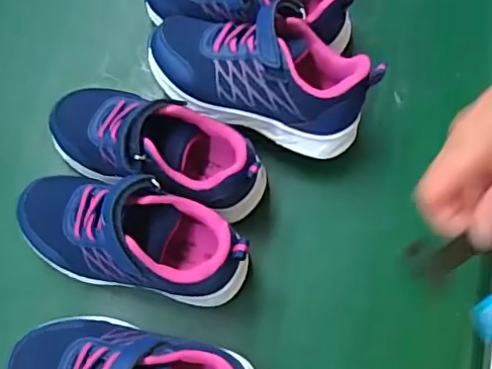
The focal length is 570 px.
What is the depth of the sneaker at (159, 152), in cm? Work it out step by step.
Edges: (49, 115), (267, 185)
True size across the line of sight ≈ 16.9 cm
Size in the image = √((267 - 49)² + (185 - 115)²) = 229 px
Depth = focal length · true size / size in the image = 570 · 16.9 / 229 = 42.1 cm
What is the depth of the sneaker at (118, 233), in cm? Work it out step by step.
Edges: (15, 212), (250, 261)
True size across the line of sight ≈ 17.0 cm
Size in the image = √((250 - 15)² + (261 - 212)²) = 240 px
Depth = focal length · true size / size in the image = 570 · 17.0 / 240 = 40.4 cm
